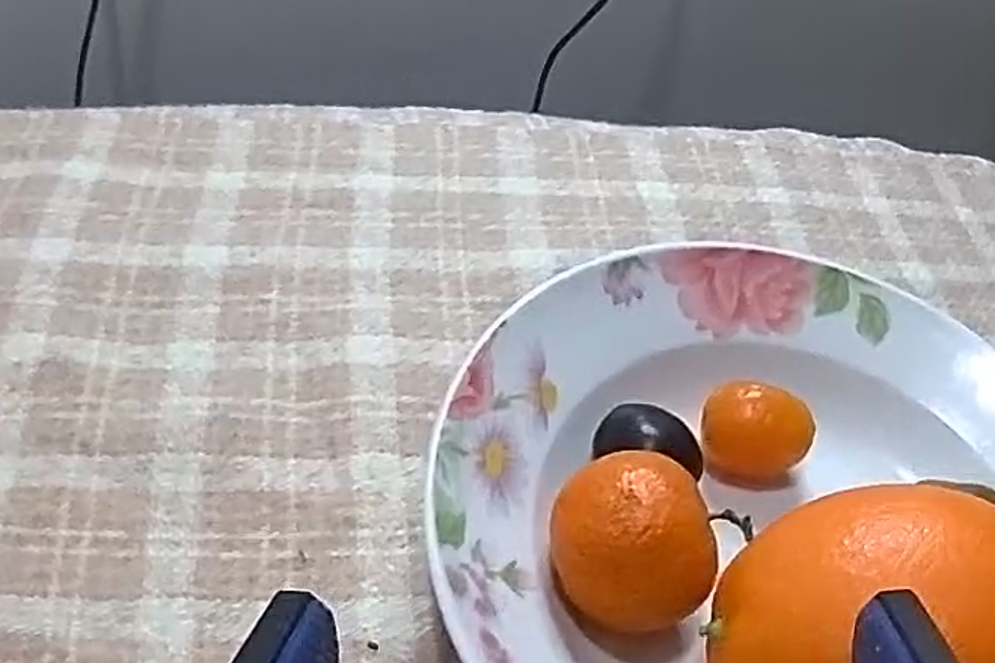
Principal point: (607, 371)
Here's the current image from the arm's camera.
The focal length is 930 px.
Input: What are the camera-frame x, y, z coordinates of the mandarin, in centimetres? The axes are x right, y up, z backward.
Output: [0.7, -3.3, -17.6]
